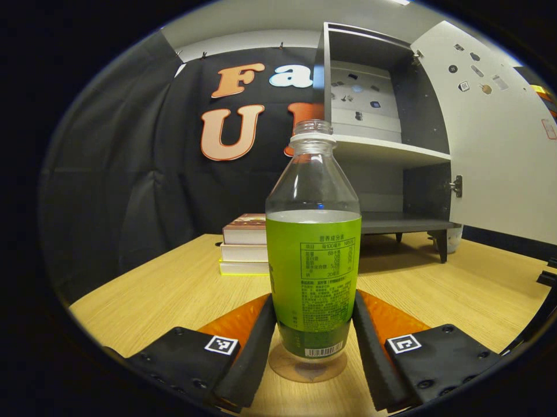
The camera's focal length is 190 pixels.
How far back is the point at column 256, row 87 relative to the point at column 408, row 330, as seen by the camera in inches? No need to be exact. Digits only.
27
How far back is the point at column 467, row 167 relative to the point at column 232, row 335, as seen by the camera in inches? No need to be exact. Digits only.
6
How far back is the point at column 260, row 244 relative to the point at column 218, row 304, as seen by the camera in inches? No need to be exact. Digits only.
5
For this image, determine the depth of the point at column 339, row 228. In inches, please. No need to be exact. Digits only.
4
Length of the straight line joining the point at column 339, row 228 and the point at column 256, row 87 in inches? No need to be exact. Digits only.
38
